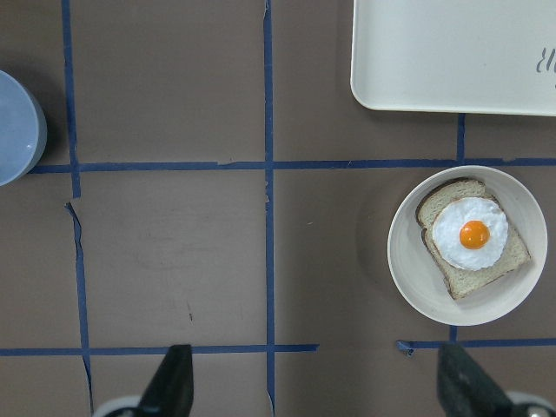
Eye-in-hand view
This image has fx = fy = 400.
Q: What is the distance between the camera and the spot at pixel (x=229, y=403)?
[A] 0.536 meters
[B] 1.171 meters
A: A
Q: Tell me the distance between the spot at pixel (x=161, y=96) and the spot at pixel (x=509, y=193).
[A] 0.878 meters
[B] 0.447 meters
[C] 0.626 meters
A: B
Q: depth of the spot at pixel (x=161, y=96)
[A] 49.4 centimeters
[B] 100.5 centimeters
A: A
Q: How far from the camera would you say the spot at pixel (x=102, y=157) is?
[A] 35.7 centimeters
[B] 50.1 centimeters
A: B
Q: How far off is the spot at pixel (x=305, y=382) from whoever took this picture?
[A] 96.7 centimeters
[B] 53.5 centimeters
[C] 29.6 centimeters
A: B
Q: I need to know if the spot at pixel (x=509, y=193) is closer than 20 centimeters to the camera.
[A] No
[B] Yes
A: A
